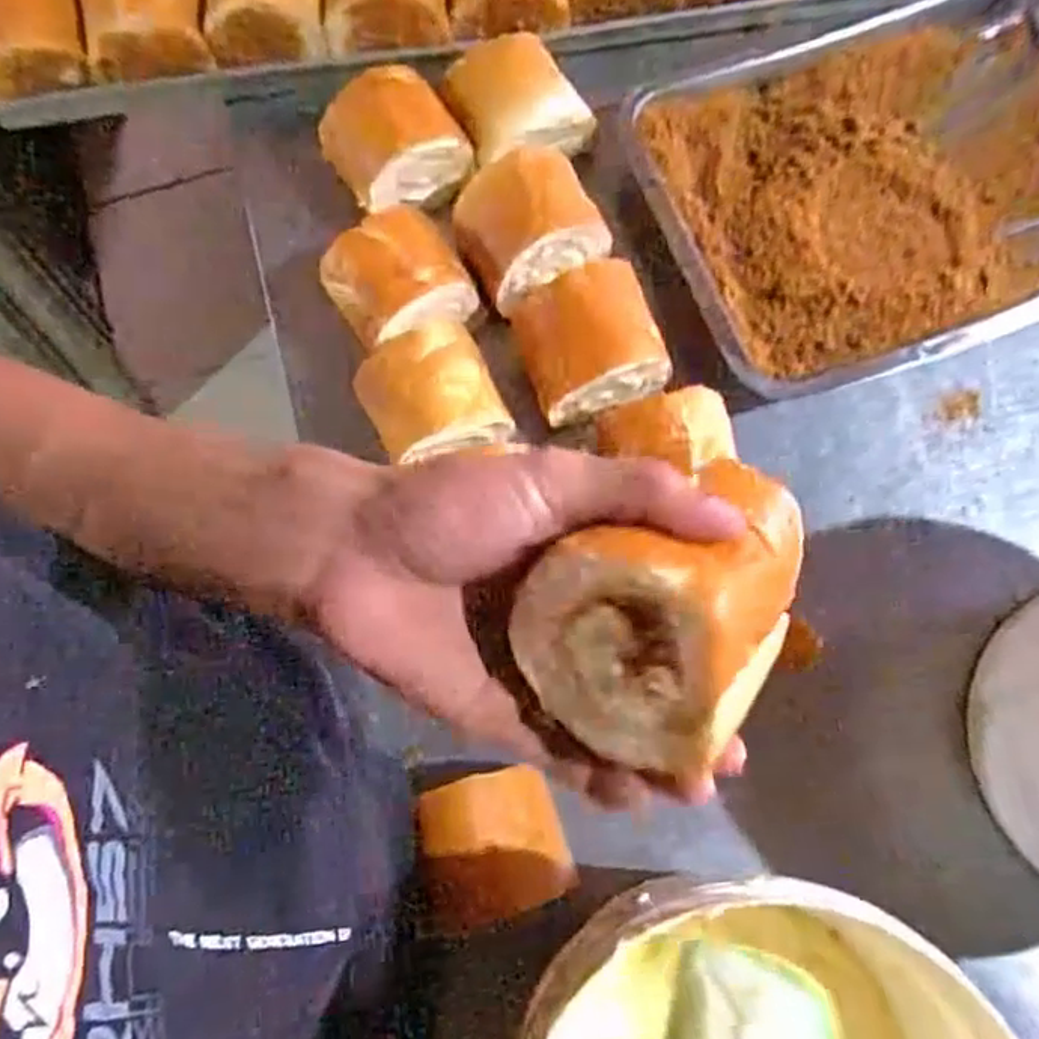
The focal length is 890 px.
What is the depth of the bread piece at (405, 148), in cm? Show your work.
Opposite edges: (348, 80), (437, 206)
Real size ≈ 10.6 cm
Apparent size = √((437 − 348)² + (206 − 80)²) = 154 px
Distance from the camera = focal length × real size ÷ apparent size = 890 × 10.6 ÷ 154 = 61.3 cm
